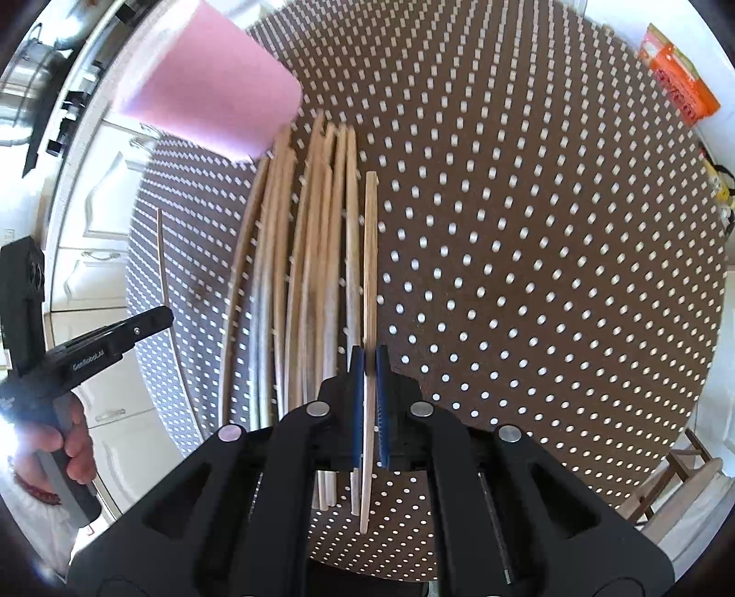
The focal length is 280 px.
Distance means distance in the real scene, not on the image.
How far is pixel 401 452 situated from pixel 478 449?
2.2 centimetres

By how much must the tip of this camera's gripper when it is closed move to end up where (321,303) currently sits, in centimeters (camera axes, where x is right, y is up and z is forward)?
(-2.7, 2.6, 2.5)

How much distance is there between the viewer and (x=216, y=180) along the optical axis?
0.19 meters

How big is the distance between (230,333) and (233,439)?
0.446 feet

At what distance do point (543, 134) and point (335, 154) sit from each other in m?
0.12

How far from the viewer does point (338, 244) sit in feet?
0.51

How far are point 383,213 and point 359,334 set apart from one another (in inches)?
2.60

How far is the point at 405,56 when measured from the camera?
143mm

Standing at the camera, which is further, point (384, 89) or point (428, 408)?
point (384, 89)

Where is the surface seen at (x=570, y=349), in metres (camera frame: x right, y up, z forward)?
(0.104, -0.034, 0.117)

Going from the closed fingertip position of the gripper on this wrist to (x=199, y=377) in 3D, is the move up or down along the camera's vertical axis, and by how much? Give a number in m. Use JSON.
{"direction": "down", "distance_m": 0.043}

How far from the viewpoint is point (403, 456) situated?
2.56 inches

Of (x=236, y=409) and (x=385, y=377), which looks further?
(x=236, y=409)

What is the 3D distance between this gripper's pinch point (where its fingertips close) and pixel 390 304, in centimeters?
3.4

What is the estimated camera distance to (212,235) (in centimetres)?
19.0

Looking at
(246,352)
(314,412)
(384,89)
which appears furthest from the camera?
(246,352)

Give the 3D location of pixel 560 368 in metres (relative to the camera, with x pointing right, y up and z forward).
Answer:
(0.100, -0.044, 0.118)

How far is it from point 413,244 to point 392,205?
0.02m

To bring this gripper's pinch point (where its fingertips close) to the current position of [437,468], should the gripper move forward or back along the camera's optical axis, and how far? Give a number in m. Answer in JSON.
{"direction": "back", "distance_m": 0.075}

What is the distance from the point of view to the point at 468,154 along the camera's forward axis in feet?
0.44

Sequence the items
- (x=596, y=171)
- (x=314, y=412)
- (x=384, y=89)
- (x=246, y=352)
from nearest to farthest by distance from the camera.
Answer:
(x=314, y=412)
(x=596, y=171)
(x=384, y=89)
(x=246, y=352)

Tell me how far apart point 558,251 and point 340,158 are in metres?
0.13

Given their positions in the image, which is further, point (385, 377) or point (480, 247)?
point (480, 247)

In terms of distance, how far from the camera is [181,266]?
0.20m

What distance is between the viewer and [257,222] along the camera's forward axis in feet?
0.58

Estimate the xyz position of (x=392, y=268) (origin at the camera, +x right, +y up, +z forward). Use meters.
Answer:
(0.012, 0.008, 0.147)

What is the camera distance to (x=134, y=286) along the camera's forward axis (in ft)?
0.79
